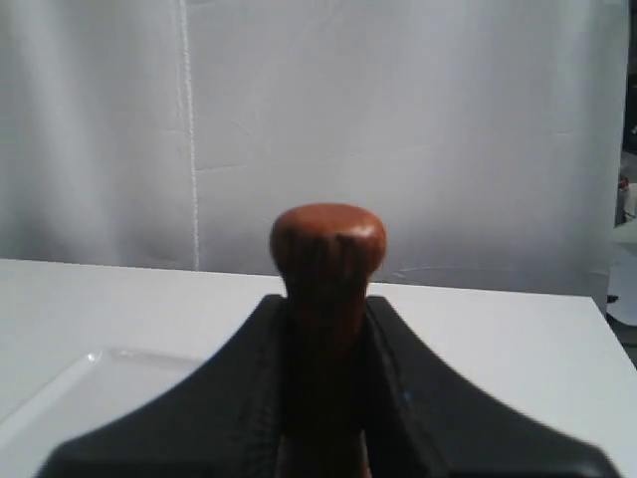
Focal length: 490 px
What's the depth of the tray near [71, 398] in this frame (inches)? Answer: approximately 20.7 inches
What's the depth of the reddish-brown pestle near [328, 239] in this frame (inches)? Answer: approximately 3.8 inches
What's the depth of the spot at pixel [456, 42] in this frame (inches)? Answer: approximately 28.0 inches
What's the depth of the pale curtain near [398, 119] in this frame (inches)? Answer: approximately 30.0 inches
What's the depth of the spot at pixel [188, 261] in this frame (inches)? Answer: approximately 35.0 inches
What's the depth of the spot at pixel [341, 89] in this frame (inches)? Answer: approximately 29.6 inches
